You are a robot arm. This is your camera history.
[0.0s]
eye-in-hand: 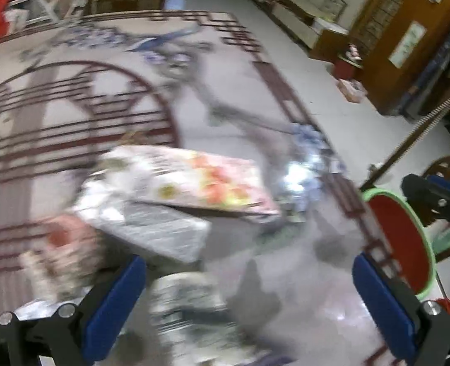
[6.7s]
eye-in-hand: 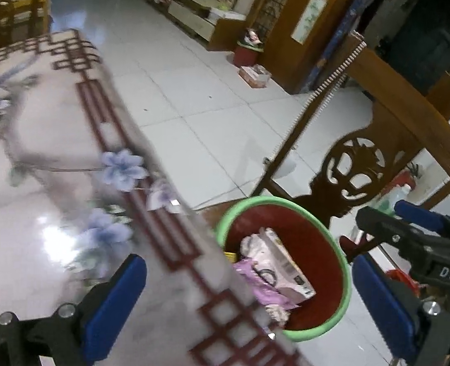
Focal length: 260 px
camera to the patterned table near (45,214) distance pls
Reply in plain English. Roughly 0.23 meters from the viewpoint.
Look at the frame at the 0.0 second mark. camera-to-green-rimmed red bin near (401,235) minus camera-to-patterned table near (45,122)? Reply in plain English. by 0.20 meters
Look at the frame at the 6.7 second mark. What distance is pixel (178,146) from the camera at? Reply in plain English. Somewhere near 1.40 meters.
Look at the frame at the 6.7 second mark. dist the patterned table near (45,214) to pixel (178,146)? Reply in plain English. Estimated: 1.20 meters.
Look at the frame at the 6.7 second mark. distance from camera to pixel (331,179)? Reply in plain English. I'd say 0.62 meters.
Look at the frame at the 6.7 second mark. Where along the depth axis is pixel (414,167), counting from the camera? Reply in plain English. That's 1.47 meters.
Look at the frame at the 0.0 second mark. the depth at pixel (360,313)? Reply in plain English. 0.24 meters.
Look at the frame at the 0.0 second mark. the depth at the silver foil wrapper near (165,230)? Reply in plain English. Its depth is about 0.20 meters.
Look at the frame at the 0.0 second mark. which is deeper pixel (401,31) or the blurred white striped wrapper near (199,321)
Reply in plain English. It would be pixel (401,31).
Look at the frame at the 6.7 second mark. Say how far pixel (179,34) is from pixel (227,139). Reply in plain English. roughly 1.63 meters
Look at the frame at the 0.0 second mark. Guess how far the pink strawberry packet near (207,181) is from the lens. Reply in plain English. About 0.22 meters from the camera.
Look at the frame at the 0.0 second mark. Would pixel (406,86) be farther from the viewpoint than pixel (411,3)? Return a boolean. True
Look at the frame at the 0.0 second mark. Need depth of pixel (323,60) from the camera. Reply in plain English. Estimated at 2.36 meters.
